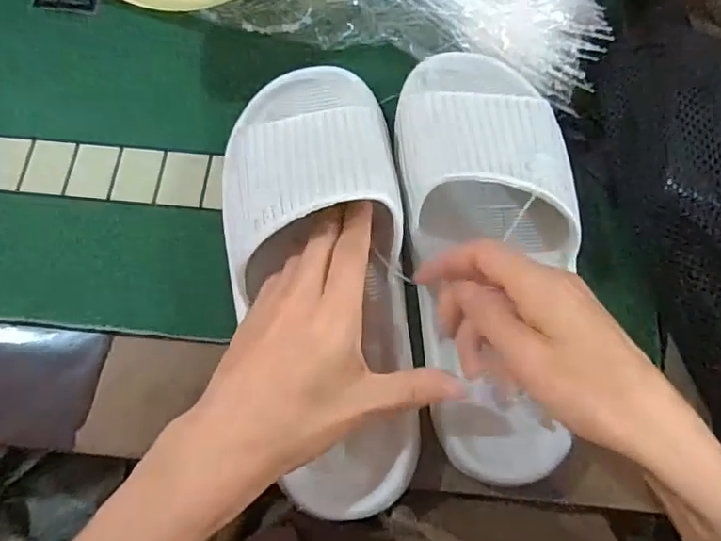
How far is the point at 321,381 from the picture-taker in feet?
0.936

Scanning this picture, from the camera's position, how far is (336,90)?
364 millimetres

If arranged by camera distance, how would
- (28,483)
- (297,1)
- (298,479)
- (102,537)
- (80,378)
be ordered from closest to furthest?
(102,537) → (298,479) → (80,378) → (297,1) → (28,483)

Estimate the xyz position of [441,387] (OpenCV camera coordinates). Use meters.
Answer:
(0.041, 0.057, 0.295)

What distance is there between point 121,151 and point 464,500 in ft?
1.025

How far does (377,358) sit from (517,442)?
3.49 inches

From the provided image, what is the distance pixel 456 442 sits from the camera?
13.02 inches

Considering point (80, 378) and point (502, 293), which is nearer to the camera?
point (502, 293)

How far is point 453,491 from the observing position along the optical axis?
34.3 cm

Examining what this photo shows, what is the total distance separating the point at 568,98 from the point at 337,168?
0.175 meters

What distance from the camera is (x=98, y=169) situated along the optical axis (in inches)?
15.36

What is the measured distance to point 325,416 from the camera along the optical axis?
0.934ft

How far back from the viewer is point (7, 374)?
0.366m

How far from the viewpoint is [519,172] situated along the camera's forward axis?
309mm

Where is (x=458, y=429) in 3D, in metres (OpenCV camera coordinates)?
(0.055, 0.086, 0.332)

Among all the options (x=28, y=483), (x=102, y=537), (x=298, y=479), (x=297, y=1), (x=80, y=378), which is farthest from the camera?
(x=28, y=483)

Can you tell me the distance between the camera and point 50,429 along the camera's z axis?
0.357 meters

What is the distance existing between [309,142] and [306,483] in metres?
0.188

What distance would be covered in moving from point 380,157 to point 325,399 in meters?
0.132

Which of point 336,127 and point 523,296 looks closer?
point 523,296

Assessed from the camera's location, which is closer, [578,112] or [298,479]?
[298,479]

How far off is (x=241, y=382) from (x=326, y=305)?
5.5 centimetres

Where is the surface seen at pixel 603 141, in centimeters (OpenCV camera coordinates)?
(16.1, -8.6, 37.1)
